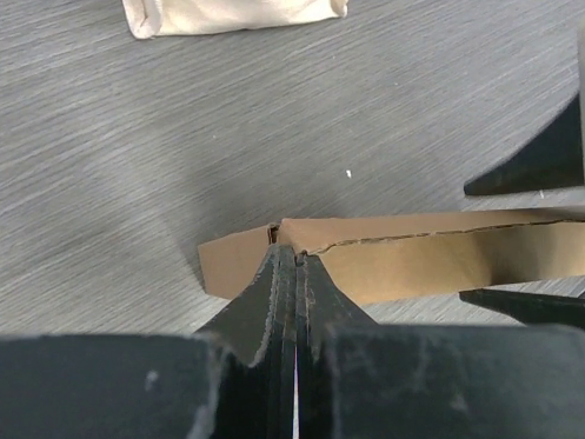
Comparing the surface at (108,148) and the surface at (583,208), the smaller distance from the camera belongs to the surface at (583,208).
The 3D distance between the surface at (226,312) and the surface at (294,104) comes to 24 cm.
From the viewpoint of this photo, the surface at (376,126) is 33 cm away.
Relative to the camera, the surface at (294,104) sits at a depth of 31 cm.
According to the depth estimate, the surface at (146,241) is 27 cm from the camera.
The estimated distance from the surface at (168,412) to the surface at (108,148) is 26 cm.
